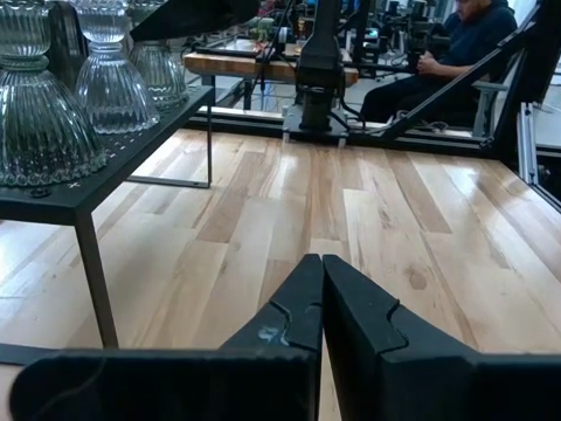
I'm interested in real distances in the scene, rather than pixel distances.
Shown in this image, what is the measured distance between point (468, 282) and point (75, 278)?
381 millimetres

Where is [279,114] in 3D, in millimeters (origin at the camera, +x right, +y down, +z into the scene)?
(-1, -208, 819)

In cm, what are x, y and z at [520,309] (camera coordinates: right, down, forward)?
(22.6, 9.3, 34.8)

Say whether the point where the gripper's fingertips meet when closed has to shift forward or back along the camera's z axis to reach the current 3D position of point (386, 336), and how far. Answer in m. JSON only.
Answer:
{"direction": "back", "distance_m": 0.047}

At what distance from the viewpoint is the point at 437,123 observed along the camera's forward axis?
0.848 m

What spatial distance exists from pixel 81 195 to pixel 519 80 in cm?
77.2

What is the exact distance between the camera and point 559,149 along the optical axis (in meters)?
0.720

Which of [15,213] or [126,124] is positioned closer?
[15,213]

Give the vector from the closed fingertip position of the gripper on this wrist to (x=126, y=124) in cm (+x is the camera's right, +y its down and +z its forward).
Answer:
(-13.2, -8.7, 18.9)

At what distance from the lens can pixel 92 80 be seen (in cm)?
29.0

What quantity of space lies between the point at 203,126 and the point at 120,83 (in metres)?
0.454

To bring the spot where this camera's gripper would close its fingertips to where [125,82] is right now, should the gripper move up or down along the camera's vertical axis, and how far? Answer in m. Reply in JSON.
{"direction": "up", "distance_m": 0.120}

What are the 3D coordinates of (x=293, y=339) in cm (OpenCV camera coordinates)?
(0.2, 2.1, 6.1)

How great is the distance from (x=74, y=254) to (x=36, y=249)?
0.131ft

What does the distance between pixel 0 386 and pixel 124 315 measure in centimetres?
9.0

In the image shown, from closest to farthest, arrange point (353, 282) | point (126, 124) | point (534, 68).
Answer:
point (353, 282), point (126, 124), point (534, 68)

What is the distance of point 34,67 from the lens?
0.214m

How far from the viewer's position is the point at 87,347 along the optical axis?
11.15 inches

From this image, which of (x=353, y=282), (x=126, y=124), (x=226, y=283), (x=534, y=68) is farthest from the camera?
(x=534, y=68)

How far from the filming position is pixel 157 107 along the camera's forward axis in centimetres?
37.0

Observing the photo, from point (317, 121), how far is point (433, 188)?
0.887 feet

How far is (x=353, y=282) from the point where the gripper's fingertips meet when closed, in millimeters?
25

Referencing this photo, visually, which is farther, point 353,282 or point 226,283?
point 226,283

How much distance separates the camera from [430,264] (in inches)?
15.86

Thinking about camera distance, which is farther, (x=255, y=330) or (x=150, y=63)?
(x=150, y=63)

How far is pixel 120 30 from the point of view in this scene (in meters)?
0.292

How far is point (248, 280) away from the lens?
14.32 inches
